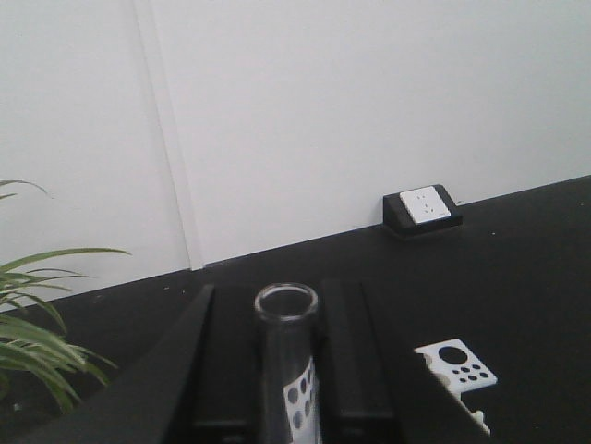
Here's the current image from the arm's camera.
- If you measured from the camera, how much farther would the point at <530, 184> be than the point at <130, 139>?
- 0.339 m
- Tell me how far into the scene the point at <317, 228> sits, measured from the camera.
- 0.993 m
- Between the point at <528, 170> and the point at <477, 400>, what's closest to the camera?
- The point at <477, 400>
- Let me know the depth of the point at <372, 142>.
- 0.963 m
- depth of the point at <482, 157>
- 1.069 m
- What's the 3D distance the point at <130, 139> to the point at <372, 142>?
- 0.483 m
